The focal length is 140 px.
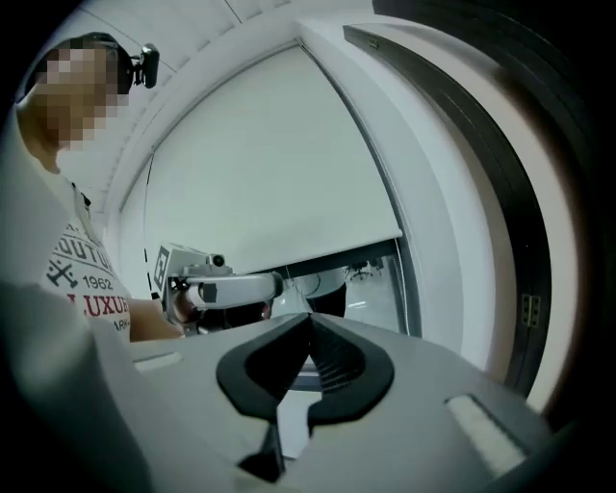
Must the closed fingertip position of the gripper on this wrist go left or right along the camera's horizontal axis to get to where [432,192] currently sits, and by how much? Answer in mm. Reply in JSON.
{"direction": "right", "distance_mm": 257}

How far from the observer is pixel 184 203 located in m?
0.670

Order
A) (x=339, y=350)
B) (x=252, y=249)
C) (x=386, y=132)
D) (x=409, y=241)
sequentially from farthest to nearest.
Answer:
(x=252, y=249)
(x=409, y=241)
(x=386, y=132)
(x=339, y=350)

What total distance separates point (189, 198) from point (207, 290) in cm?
83.6

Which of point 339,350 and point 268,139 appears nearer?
point 339,350

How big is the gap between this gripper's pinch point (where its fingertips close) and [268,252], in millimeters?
468

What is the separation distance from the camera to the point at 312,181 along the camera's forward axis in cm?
52.4

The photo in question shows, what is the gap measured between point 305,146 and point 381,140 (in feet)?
0.991

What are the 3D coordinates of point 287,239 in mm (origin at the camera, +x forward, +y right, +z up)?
(535, -86, 18)

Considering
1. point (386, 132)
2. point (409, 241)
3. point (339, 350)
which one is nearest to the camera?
point (339, 350)

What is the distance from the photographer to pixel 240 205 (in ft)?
1.902

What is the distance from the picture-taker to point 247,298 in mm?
130

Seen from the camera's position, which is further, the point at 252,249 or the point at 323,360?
the point at 252,249

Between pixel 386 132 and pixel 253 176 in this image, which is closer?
pixel 386 132

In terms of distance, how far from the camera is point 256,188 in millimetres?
568

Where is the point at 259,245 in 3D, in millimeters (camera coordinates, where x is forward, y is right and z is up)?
(555, -202, -3)

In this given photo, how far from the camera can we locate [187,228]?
2.135 ft

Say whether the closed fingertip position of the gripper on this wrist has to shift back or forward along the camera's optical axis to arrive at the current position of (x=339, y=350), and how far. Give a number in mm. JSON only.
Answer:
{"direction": "back", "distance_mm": 37}

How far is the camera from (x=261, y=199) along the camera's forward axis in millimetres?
560

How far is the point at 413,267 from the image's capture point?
43.6 cm

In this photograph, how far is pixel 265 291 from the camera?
13.2 centimetres

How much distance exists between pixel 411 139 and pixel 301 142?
44.8 centimetres

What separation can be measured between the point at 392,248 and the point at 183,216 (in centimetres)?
105.2

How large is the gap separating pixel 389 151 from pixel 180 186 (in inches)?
43.33

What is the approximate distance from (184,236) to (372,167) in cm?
97.5

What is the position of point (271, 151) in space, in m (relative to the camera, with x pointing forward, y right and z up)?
(0.566, -0.170, 0.408)

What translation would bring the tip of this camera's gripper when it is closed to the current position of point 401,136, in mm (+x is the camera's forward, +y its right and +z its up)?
(157, 223, 309)
